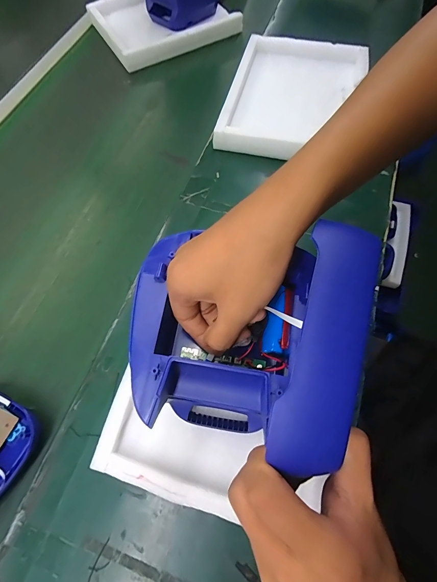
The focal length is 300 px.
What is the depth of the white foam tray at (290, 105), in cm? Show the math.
Opposite edges: (214, 148), (367, 47)
Real size ≈ 41.8 cm
Size in the image = sqrt((367 - 214)^2 + (148 - 47)^2) = 183 px
Distance = focal length * real size / size in the image = 300 * 41.8 / 183 = 68.5 cm
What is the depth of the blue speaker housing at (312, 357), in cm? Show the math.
Opposite edges: (319, 220), (319, 474)
Real size ≈ 19.8 cm
Size in the image = 474 - 220 = 254 px
Distance = focal length * real size / size in the image = 300 * 19.8 / 254 = 23.4 cm
